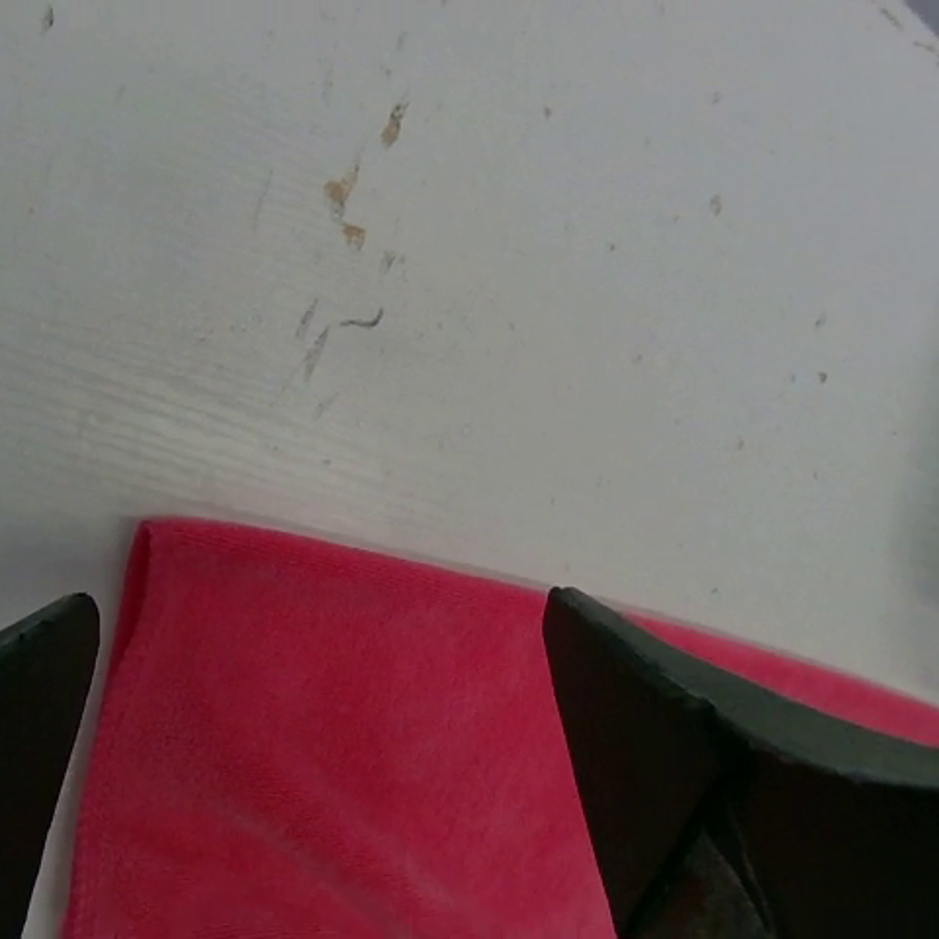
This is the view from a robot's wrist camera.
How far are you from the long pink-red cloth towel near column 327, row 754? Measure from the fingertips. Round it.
4 inches.
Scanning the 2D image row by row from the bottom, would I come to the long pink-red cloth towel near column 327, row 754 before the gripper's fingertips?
Yes.
